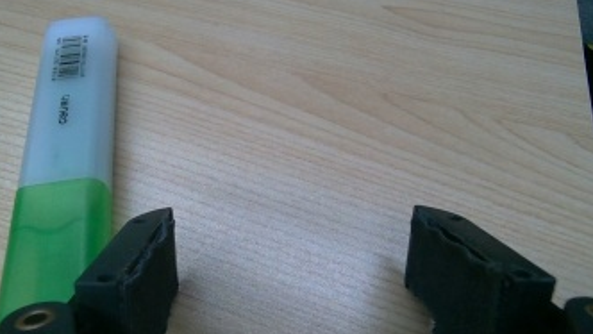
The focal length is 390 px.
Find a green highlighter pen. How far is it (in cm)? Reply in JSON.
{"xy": [59, 231], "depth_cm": 9.7}
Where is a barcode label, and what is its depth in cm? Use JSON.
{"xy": [74, 43], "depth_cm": 13.5}
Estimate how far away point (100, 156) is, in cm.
11.3
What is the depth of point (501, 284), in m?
0.06
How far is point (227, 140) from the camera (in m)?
0.13
